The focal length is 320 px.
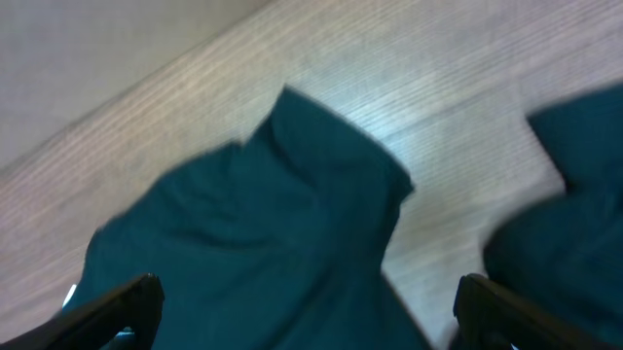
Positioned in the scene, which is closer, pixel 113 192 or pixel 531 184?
pixel 531 184

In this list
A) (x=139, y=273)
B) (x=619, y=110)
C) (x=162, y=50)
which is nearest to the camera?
(x=619, y=110)

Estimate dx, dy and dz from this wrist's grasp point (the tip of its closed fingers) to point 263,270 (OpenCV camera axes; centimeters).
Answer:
(-4.3, 5.7, 20.2)

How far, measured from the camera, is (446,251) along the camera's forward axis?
0.26 metres

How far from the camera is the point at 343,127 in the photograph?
0.935ft

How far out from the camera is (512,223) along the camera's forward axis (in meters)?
0.25

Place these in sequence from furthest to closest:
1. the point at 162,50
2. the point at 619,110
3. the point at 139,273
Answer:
the point at 139,273 → the point at 162,50 → the point at 619,110

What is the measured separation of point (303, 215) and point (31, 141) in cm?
32.0

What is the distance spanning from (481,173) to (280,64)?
203 millimetres

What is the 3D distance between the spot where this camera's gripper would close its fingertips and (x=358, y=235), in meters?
0.19

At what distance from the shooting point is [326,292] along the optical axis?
28.3 centimetres

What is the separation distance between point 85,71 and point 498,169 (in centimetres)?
36.8

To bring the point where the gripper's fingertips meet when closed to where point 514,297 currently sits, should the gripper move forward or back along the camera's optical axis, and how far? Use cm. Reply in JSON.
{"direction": "back", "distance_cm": 2.1}

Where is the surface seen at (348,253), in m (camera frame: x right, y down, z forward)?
(0.036, 0.071, 0.280)

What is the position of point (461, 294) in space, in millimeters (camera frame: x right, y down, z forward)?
(45, 36, 93)

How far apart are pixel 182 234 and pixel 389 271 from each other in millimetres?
204

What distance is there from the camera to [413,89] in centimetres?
27.3

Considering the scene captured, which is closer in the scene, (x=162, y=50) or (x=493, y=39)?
(x=493, y=39)

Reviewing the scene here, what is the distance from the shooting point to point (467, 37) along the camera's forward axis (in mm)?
264

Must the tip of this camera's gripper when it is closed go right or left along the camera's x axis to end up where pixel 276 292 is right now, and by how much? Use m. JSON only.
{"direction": "left", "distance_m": 0.029}

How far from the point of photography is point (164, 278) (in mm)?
322

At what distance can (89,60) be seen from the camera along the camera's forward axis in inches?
10.68

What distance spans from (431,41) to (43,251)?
1.553 ft

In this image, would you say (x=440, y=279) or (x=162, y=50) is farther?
(x=162, y=50)

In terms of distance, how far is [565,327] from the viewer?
6.1 cm

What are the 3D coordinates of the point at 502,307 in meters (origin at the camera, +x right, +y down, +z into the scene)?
(0.045, 0.031, 0.073)

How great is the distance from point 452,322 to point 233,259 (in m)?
0.20
